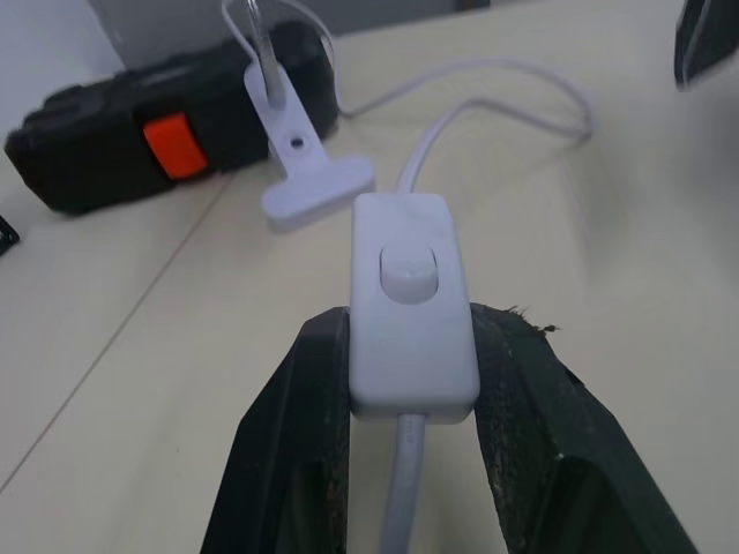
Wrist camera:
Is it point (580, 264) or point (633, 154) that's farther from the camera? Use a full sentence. Comparing how far point (580, 264) and point (633, 154) are from the camera, the farther is point (633, 154).
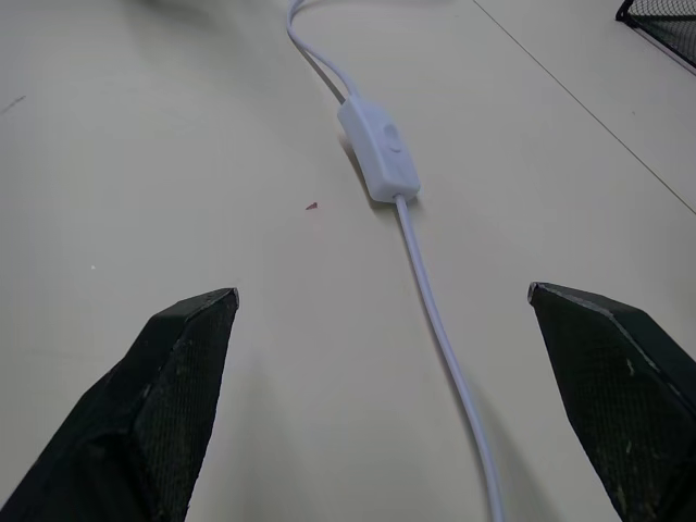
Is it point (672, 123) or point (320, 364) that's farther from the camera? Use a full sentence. Comparing how far point (672, 123) and point (320, 364) are from the camera, the farther is point (672, 123).
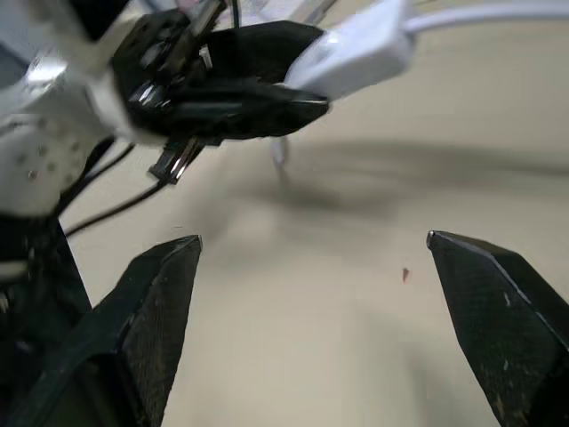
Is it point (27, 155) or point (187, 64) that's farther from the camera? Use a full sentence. Comparing how far point (27, 155) and point (187, 64) are from the camera, the farther is point (27, 155).
